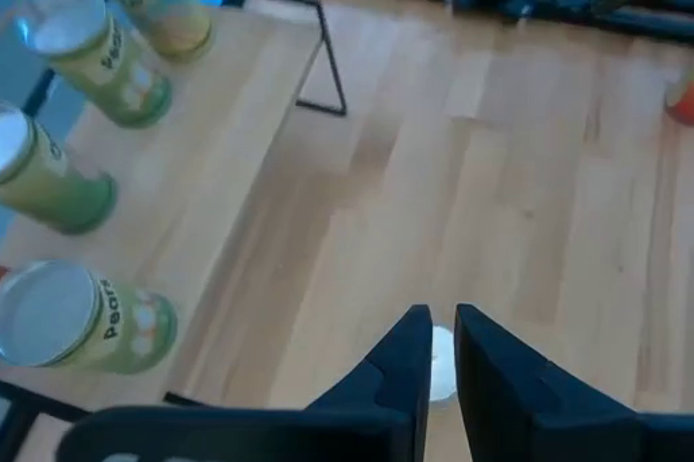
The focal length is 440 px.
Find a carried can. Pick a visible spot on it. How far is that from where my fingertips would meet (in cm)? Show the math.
Where the fingertips would meet: at (439, 323), depth ≈ 11.0 cm
Carried can: at (73, 31), depth ≈ 33.6 cm
Ahead = object depth − fingertip depth = 33.6 − 11.0 = 22.6 cm
Right of the fingertips ≈ -26.3 cm
Down from the fingertips ≈ -18.7 cm
Straight-line distance = √(ahead² + right² + down²) = √(22.6² + (-26.3)² + (-18.7)²) = 39.4 cm
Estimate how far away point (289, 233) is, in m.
0.54
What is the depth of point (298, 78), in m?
0.43
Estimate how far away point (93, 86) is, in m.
0.36
